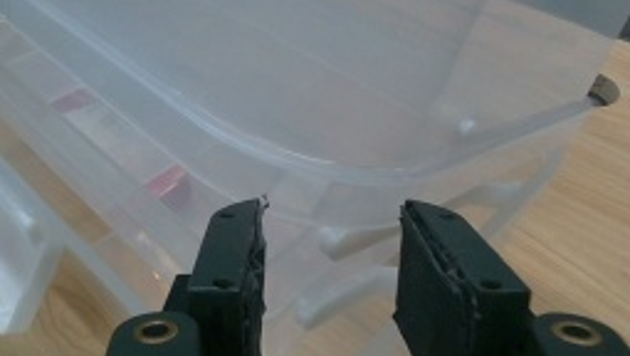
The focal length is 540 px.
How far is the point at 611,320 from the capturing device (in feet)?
0.94

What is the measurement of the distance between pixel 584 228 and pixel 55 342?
0.31 metres

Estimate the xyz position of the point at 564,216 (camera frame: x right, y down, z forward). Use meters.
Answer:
(0.152, 0.024, 0.336)

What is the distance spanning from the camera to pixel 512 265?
0.31 metres

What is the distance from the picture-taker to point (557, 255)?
0.32 meters

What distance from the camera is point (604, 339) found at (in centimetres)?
6.9

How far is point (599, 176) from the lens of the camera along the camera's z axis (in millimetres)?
360

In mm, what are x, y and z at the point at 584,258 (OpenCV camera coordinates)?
(154, 46, 314)

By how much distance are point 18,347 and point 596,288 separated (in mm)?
314

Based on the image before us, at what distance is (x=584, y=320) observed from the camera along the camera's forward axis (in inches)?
2.88

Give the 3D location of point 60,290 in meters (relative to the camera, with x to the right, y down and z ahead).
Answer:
(-0.144, 0.064, 0.293)

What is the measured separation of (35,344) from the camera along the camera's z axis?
10.61 inches

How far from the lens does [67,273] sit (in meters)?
0.30

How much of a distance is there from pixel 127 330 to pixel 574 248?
0.31 metres

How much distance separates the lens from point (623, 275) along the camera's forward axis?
0.31 meters
